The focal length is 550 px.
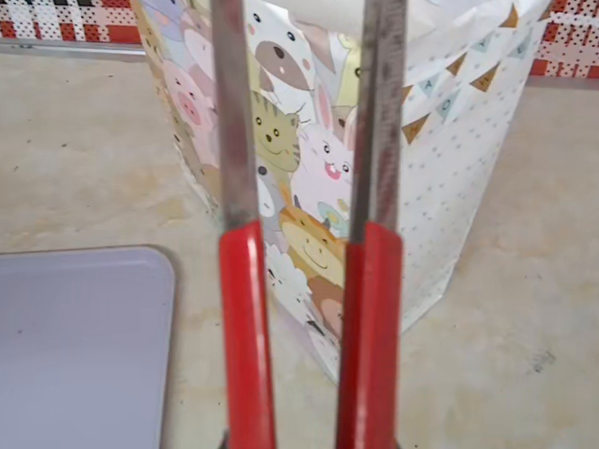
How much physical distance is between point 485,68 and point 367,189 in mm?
213

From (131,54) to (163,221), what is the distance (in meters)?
0.258

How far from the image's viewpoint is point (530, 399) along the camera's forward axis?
1.321 ft

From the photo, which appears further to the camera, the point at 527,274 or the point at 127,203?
the point at 127,203

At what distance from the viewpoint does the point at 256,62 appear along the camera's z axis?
0.832 feet

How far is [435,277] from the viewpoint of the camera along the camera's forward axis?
0.400 meters

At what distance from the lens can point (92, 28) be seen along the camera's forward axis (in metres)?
0.684

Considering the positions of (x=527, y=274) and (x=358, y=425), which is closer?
(x=358, y=425)

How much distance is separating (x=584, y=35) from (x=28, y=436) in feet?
2.108

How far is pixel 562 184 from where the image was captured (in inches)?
20.25

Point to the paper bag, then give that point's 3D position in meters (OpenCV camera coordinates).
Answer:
(325, 155), at (0.013, -0.031, 0.256)

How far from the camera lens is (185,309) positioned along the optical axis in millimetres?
445

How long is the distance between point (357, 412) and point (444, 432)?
1.180ft

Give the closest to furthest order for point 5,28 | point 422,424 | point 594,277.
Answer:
1. point 422,424
2. point 594,277
3. point 5,28

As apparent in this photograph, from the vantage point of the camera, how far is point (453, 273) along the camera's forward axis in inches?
18.21

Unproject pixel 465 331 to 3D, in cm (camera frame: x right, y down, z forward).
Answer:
(12.9, 7.5, 43.3)

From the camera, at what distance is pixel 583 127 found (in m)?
0.558

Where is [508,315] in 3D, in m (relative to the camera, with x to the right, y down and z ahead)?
(0.165, 0.065, 0.440)
